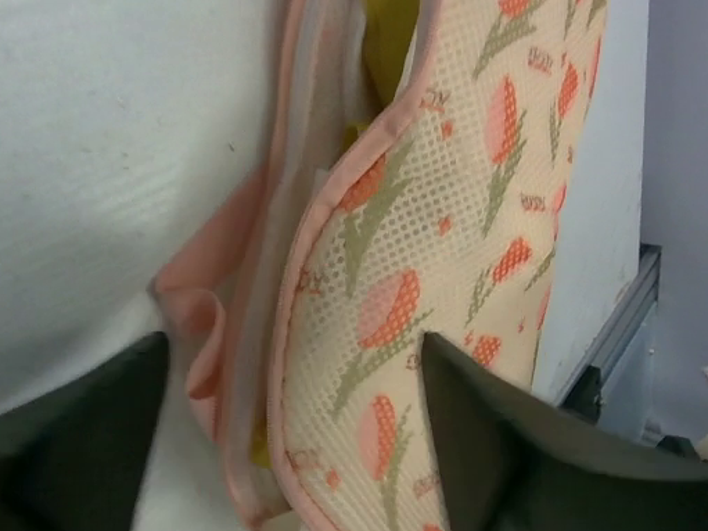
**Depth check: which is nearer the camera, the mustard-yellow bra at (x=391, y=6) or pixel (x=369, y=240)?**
Pixel (x=369, y=240) is closer.

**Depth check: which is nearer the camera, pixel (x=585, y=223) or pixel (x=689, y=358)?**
Pixel (x=585, y=223) is closer.

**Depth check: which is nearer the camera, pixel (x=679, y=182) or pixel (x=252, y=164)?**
Pixel (x=252, y=164) is closer.

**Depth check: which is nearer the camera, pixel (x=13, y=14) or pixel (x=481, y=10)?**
Pixel (x=13, y=14) is closer.

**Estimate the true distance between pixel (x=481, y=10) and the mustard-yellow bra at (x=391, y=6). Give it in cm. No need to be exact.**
My estimate is 3 cm.

